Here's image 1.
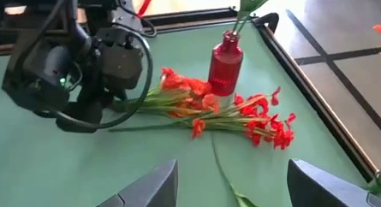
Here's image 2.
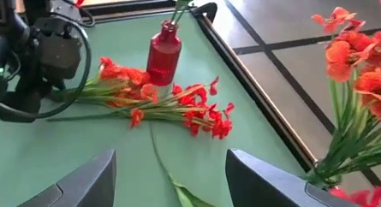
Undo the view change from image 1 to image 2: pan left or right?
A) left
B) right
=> A)
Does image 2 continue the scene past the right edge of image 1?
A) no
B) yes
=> B)
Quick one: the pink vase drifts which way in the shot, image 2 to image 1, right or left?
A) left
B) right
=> B)
